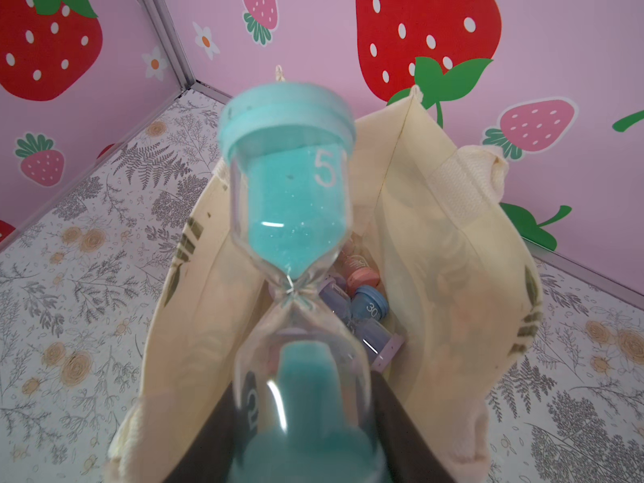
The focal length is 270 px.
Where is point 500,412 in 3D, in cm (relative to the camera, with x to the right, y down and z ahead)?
(21.2, 19.1, 34.0)

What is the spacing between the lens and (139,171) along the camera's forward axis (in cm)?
48.1

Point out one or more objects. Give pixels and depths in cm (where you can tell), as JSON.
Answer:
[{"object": "canvas bag", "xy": [446, 250], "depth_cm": 20.5}, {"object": "teal hourglass", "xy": [292, 200]}]

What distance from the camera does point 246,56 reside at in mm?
487

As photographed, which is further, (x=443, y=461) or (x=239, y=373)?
(x=443, y=461)

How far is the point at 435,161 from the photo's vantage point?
0.186 metres

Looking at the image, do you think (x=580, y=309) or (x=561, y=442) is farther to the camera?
(x=580, y=309)

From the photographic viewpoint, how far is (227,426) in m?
0.071

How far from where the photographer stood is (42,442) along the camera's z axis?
30.8 centimetres

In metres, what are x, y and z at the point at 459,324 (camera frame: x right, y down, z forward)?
(0.098, 0.056, 0.203)

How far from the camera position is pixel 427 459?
63 mm

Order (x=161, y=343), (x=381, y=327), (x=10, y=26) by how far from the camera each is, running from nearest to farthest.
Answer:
(x=161, y=343) → (x=381, y=327) → (x=10, y=26)

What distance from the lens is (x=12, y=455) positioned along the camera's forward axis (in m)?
0.301

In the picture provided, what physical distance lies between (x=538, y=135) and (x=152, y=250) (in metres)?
0.554

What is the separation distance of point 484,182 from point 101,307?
1.584 feet

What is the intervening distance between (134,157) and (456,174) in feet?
1.837

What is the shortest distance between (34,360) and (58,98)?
399 millimetres

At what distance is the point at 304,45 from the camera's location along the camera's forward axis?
41.4 cm
